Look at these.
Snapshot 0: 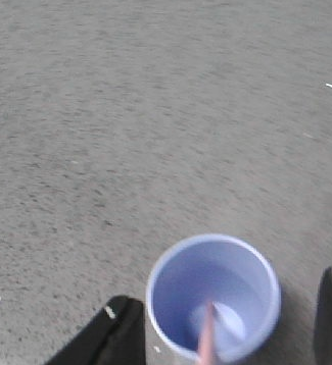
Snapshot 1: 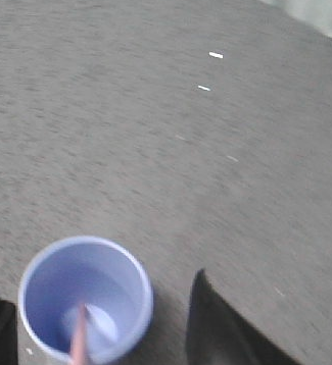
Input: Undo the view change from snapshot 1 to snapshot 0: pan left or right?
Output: right
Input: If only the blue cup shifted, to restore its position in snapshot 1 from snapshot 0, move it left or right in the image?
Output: left
